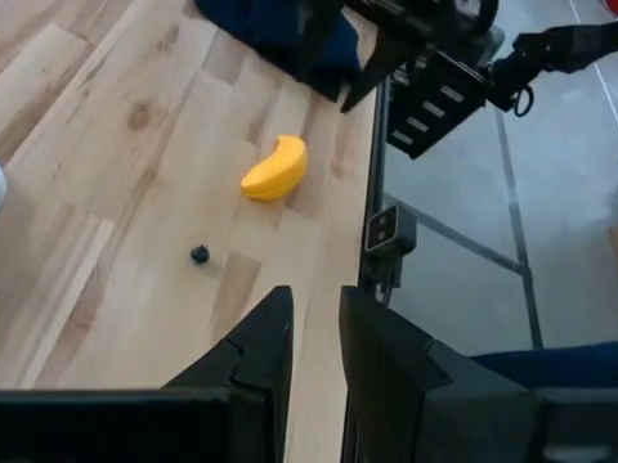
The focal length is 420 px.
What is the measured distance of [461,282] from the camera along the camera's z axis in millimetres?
1985

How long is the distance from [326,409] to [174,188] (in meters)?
0.229

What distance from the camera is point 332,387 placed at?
0.357m

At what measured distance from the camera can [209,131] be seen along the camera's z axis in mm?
411

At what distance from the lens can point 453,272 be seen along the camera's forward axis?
1.991m

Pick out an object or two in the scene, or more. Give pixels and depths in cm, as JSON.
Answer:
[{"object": "small dark berry", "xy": [202, 252], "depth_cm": 33.8}, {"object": "banana", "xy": [276, 170], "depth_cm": 39.3}]

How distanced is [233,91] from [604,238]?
3.359 m

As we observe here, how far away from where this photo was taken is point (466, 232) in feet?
7.210

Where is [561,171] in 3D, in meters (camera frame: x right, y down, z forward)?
(1.855, -0.440, 3.164)

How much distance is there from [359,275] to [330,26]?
9.15 inches

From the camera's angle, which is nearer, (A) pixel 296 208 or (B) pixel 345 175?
(A) pixel 296 208

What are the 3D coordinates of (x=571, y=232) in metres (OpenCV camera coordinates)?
(1.710, 0.004, 2.814)

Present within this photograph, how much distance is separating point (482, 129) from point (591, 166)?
1.339 m

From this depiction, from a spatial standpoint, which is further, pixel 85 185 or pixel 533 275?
pixel 533 275

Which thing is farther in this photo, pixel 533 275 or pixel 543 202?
pixel 543 202

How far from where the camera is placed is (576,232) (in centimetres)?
284.7

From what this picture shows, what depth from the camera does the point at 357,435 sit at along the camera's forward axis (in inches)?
13.73

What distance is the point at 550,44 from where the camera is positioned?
705mm
